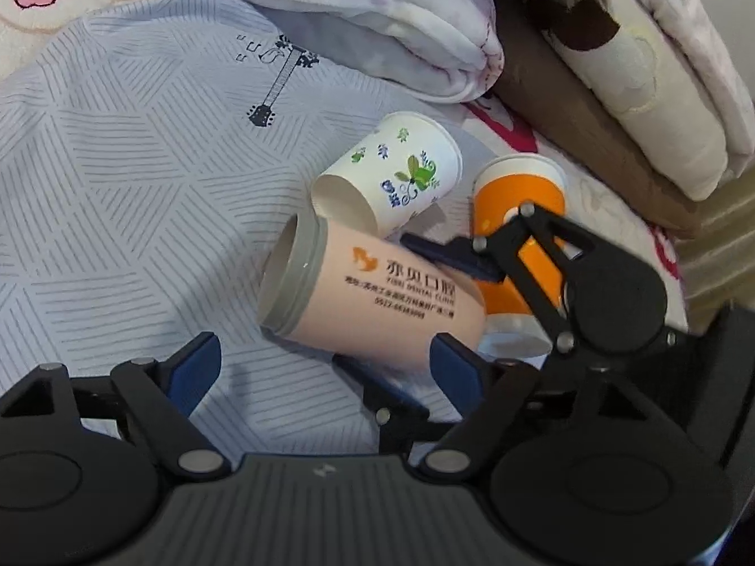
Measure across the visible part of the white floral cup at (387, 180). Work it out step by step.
Real span ≈ 5.5 cm
Endpoints: (356, 144), (417, 214)
Span in pixels = √((417 − 356)² + (214 − 144)²) = 93 px
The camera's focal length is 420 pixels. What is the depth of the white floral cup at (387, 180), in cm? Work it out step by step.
Distance from the camera = focal length × real span ÷ span in pixels = 420 × 5.5 ÷ 93 = 24.8 cm
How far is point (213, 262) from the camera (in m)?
0.215
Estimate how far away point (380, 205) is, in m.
0.231
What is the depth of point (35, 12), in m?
0.246
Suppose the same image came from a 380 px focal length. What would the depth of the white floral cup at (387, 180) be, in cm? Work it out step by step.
Distance from the camera = focal length × real span ÷ span in pixels = 380 × 5.5 ÷ 93 = 22.5 cm
